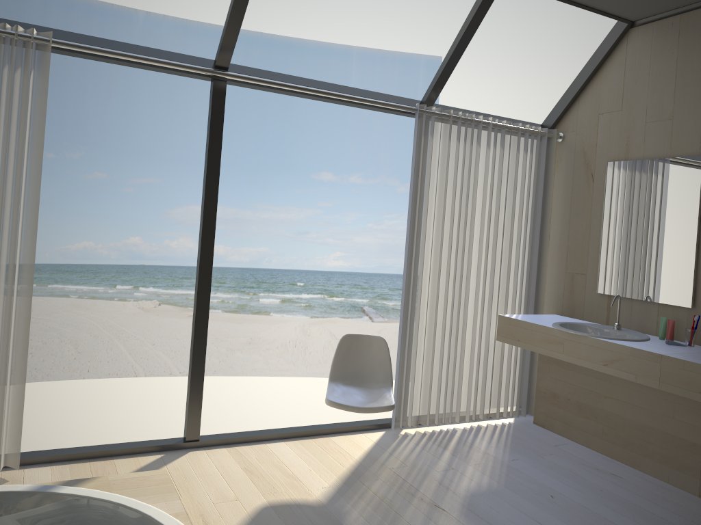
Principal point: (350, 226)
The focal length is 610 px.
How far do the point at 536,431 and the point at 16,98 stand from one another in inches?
145

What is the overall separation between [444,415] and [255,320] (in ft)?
33.8

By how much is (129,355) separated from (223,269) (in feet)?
8.83

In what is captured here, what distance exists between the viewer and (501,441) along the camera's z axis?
3.85 m

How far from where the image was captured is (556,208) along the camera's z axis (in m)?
4.40

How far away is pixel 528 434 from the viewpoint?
404 cm

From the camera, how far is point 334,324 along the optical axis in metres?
14.3

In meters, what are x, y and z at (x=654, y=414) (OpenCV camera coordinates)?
(1.74, 1.08, 3.47)

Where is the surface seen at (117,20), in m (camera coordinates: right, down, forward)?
(-4.87, -4.30, 12.66)

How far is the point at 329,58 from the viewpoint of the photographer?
14.2 m

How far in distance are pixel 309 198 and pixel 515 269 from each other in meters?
10.1

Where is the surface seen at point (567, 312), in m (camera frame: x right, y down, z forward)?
(1.52, 0.61, 4.25)

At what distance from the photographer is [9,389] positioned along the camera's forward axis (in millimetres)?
2869

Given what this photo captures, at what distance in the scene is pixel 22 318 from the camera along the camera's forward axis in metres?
2.87

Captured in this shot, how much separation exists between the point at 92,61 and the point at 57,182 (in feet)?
8.50

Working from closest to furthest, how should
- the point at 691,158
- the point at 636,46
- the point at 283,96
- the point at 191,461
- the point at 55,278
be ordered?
the point at 191,461
the point at 691,158
the point at 636,46
the point at 55,278
the point at 283,96

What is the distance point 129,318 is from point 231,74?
1090 cm

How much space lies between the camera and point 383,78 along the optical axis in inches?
567

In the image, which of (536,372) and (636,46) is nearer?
(636,46)

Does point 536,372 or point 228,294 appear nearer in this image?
point 536,372

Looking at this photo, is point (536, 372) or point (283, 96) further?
point (283, 96)

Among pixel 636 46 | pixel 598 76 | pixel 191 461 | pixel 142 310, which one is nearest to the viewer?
pixel 191 461

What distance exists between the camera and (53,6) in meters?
12.0
